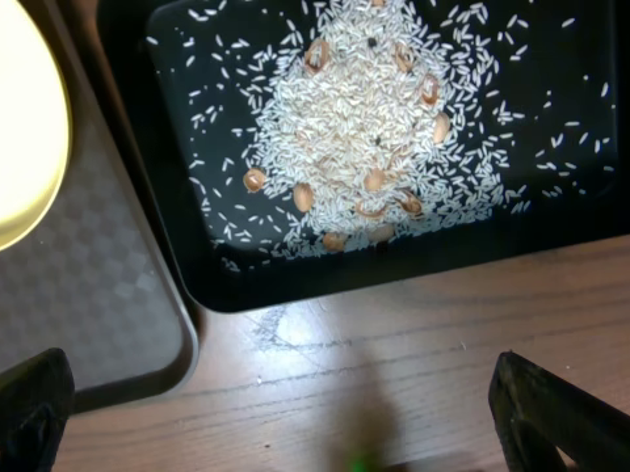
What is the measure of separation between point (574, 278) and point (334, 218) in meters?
0.160

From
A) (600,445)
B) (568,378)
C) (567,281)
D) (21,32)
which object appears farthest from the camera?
(568,378)

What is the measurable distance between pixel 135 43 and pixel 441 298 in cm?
24.5

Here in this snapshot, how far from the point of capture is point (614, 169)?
26.2cm

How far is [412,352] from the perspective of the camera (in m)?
0.304

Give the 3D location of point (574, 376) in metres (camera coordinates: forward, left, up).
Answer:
(0.312, -0.179, -0.098)

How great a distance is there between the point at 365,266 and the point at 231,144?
110mm

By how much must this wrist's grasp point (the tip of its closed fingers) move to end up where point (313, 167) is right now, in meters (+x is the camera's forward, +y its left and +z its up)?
(0.162, -0.007, 0.076)

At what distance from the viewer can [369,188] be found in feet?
0.858

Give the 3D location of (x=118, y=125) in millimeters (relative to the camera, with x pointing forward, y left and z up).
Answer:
(250, 120, 68)

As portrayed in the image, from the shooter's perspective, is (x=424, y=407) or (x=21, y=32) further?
(x=424, y=407)

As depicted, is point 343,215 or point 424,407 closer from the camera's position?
point 343,215

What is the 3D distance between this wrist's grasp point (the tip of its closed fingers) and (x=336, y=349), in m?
0.215

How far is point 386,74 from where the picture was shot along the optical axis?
0.790 feet

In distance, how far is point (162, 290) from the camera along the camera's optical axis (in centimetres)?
28.5

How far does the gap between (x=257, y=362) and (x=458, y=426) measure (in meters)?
0.157

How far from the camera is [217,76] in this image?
241mm

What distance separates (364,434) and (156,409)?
0.161 meters

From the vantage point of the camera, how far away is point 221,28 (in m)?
0.234

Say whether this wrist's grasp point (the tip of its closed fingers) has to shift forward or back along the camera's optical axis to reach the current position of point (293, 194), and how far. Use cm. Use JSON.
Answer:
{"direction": "forward", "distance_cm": 16.8}

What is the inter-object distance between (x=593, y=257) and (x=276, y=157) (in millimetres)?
209

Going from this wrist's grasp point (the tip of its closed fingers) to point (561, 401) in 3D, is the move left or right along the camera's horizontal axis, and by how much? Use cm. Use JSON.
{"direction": "right", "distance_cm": 5.2}

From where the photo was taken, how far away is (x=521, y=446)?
90 millimetres

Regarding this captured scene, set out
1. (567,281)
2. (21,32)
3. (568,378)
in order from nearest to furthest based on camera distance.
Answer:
(21,32)
(567,281)
(568,378)

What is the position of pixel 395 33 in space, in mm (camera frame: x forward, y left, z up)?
(235, -43, 110)

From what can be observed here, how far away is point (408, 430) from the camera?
0.327m

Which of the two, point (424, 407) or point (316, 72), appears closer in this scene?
point (316, 72)
